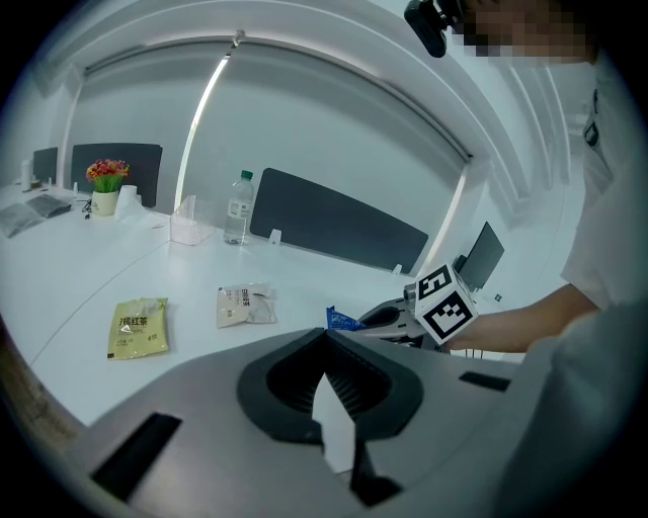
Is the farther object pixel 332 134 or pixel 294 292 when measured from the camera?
pixel 332 134

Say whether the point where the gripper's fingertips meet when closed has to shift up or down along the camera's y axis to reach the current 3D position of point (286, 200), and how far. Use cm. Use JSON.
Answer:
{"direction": "up", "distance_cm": 23.8}

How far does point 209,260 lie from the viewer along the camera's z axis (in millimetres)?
313

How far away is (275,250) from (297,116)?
68.0cm

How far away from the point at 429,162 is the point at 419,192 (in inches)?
8.84

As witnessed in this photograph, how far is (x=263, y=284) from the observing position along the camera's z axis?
11.47 inches

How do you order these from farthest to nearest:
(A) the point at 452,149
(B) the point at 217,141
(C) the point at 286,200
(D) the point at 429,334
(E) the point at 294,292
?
(A) the point at 452,149, (B) the point at 217,141, (C) the point at 286,200, (E) the point at 294,292, (D) the point at 429,334

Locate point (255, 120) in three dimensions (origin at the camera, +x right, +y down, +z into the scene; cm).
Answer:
(-33.9, -66.2, 57.0)

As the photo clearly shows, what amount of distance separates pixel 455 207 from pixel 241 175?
1383 millimetres

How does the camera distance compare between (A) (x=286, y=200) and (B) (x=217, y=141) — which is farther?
(B) (x=217, y=141)

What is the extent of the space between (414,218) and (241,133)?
1143 mm

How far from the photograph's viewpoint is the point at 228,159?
619mm

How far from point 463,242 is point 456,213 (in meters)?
0.243

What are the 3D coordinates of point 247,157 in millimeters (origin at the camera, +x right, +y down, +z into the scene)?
(-383, -487, 637)

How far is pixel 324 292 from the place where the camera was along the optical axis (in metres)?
0.376

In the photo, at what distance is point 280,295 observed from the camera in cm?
30.7

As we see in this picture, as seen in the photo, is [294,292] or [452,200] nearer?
[294,292]

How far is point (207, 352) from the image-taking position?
14.5 centimetres

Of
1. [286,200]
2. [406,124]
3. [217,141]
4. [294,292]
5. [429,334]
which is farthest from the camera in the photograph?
[406,124]

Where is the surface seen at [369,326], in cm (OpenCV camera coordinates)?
(7.7, 12.3, 24.4)

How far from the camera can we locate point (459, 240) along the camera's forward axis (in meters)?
0.884

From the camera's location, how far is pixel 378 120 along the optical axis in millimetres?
662

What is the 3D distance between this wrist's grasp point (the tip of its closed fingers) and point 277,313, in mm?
184

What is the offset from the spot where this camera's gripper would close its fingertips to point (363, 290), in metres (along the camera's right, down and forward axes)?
(0.115, 0.058, 0.351)

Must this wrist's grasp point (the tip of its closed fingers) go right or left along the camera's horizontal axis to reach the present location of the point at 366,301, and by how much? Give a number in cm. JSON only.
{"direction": "right", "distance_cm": 10.6}

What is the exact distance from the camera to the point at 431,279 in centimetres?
19.6

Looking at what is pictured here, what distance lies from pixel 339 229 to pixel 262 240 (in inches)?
11.45
